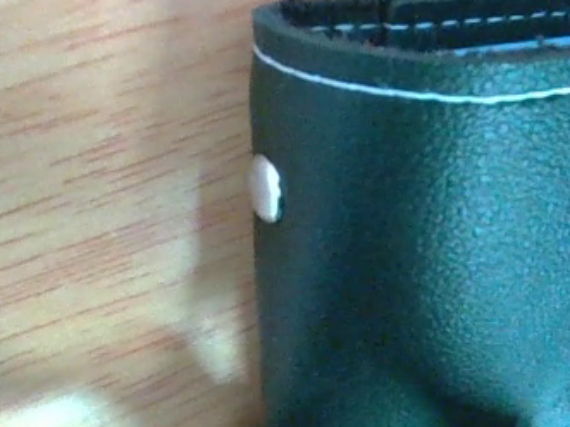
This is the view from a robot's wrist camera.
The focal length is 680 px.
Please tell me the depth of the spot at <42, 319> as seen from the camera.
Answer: I'd estimate 7.4 cm.
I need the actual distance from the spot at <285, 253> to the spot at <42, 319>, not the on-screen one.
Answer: Estimated: 2.6 cm.
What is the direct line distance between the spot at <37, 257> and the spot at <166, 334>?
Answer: About 1.8 cm, straight-line.
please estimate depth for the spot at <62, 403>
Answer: Looks like 8.0 cm.
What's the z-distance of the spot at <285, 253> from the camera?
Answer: 7.0 cm or so.
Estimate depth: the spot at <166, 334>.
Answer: 8.1 cm.
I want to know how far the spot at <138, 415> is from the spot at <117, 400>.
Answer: Best guess: 0.4 cm.
